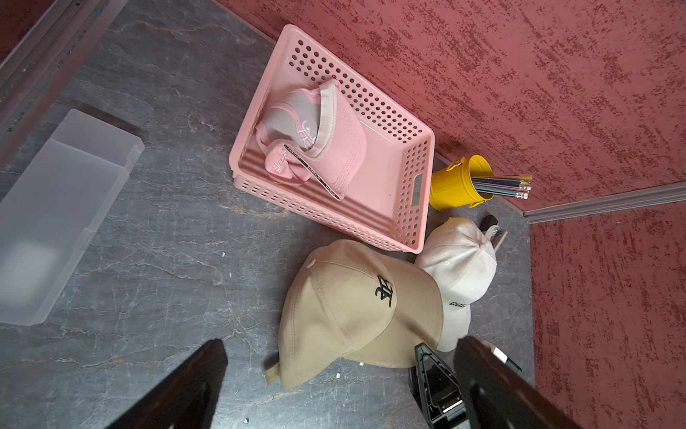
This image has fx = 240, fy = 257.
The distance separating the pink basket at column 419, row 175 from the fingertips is 44.9cm.
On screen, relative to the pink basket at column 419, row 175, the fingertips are lower.
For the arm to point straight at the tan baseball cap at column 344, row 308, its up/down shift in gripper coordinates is 16.1cm down.
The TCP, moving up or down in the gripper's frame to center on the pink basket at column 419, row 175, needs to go 7.1cm down.
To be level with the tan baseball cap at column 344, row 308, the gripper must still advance 16.9cm.
